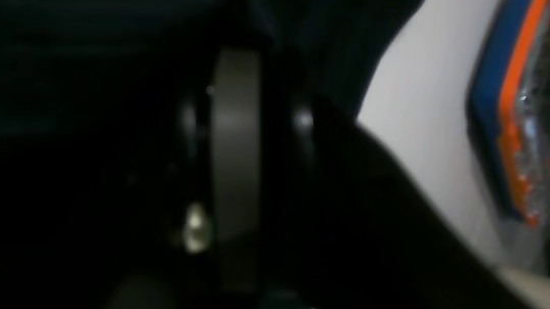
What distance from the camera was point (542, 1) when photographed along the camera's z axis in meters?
0.35

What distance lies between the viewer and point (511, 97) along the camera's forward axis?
33.4 centimetres

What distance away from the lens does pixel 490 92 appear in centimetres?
33.9

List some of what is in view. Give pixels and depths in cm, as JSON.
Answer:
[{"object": "case", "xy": [508, 102], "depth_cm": 33.5}]

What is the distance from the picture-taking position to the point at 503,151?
0.37 m

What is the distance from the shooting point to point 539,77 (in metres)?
0.37
